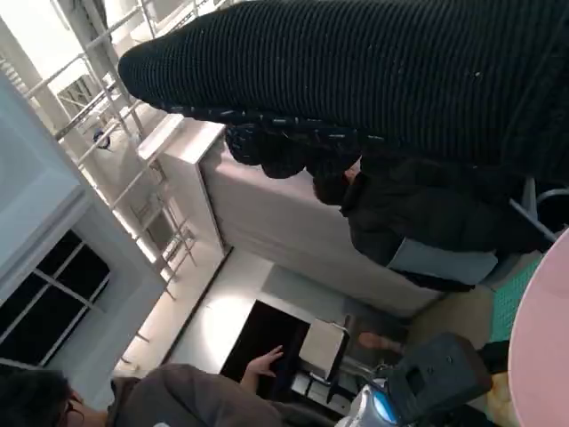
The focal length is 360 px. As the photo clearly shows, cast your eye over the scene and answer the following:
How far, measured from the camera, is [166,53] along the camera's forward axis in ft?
0.258

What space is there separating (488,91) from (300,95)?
0.105ft

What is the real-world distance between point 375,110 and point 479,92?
0.055 feet

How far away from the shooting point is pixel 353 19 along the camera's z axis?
0.063 metres

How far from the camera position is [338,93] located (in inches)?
2.62

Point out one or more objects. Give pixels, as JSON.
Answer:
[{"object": "person", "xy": [419, 213]}]

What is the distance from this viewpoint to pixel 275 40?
0.222 feet

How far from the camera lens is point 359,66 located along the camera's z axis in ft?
0.207

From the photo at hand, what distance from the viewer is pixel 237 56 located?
0.072 m

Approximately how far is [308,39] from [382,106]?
18mm

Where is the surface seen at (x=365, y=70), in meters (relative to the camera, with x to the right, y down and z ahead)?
(0.015, -0.025, 0.063)

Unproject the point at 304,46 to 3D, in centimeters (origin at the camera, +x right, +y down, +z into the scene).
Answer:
(0.4, -3.0, 6.6)

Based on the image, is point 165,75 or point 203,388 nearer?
point 165,75

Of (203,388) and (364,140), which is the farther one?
(203,388)

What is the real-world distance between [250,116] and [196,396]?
0.765m

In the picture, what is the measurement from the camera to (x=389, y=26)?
61 mm

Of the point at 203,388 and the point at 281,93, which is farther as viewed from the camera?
the point at 203,388

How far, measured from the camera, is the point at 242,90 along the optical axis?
0.074 metres
